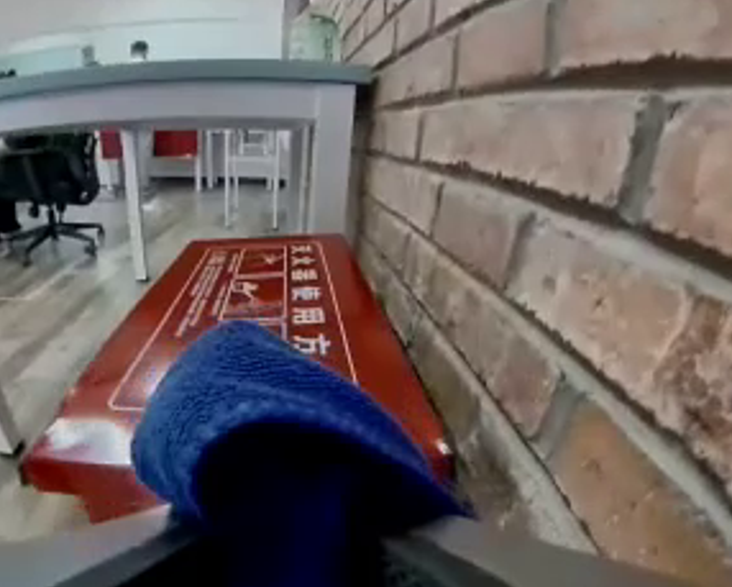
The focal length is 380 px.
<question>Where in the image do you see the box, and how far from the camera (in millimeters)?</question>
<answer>[259, 308], 274 millimetres</answer>
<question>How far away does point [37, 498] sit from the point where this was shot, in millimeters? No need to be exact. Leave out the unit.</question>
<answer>533</answer>
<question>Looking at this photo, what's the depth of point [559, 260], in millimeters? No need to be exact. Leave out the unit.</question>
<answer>182</answer>
